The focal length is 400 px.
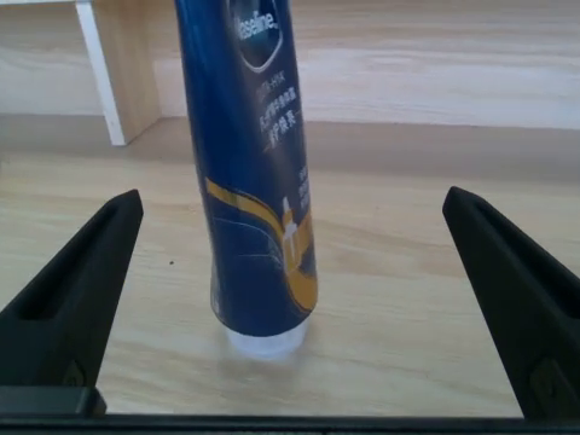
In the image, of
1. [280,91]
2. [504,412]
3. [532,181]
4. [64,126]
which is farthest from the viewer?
[64,126]

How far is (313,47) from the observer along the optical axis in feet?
1.532

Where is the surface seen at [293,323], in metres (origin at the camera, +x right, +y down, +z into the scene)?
(0.001, 0.052, 0.193)

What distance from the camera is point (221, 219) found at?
0.153 m

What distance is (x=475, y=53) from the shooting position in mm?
440

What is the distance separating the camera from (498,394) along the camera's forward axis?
0.201 m

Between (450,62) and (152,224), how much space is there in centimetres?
36.5

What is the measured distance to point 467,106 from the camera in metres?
0.474

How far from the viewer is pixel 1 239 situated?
0.322 metres

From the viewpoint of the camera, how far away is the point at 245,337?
0.683 feet

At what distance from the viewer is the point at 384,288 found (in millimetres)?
265

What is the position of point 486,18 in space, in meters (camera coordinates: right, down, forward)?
(0.203, -0.207, 0.420)

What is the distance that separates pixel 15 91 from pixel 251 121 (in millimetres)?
640

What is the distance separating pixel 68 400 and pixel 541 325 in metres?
0.086

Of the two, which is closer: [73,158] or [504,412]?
[504,412]

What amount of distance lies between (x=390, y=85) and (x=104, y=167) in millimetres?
345

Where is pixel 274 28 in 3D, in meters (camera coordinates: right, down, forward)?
(-0.005, -0.062, 0.128)

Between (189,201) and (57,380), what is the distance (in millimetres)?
303

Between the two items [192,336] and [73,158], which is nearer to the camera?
[192,336]

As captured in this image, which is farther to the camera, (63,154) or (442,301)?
(63,154)

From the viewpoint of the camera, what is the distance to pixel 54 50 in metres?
0.536

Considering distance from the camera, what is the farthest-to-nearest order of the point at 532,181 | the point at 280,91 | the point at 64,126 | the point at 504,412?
1. the point at 64,126
2. the point at 532,181
3. the point at 504,412
4. the point at 280,91

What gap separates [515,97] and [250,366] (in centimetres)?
42.5
